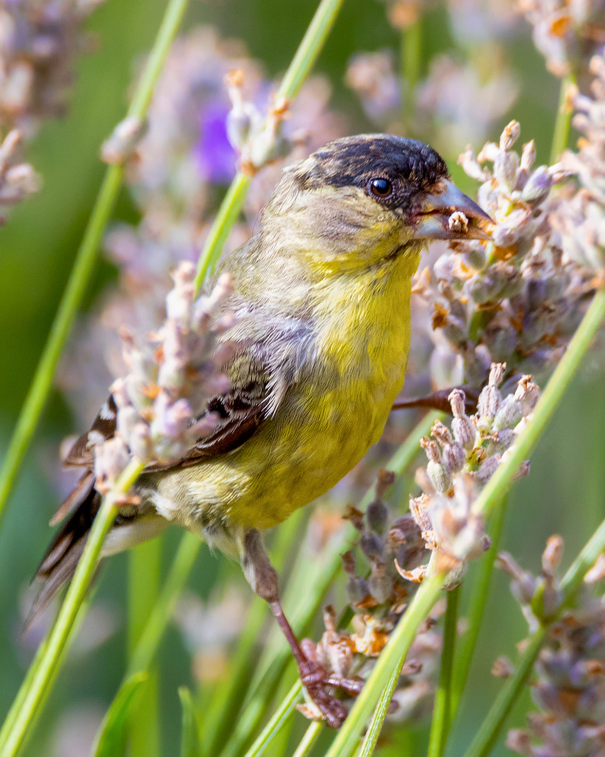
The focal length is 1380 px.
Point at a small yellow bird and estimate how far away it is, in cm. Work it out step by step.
Location: (296, 365)
Edges: (33, 611), (414, 143)
Size in pixels = sqrt((414 - 33)**2 + (611 - 143)**2) = 603 px
Actual size ~ 8.7 cm
Depth = focal length * actual size / size in pixels = 1380 * 8.7 / 603 = 19.9 cm
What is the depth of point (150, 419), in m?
0.139
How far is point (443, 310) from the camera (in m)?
0.177
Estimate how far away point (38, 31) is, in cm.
19.8
